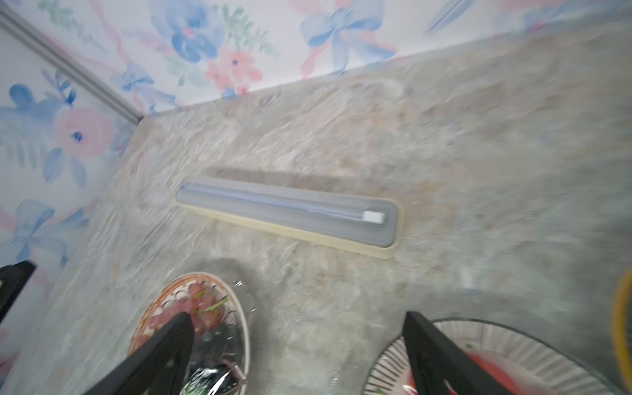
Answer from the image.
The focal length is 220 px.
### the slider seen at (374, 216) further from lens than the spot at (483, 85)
No

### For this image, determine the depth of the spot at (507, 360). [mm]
Roughly 187 mm.

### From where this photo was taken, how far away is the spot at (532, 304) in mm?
Somewhere near 221 mm.

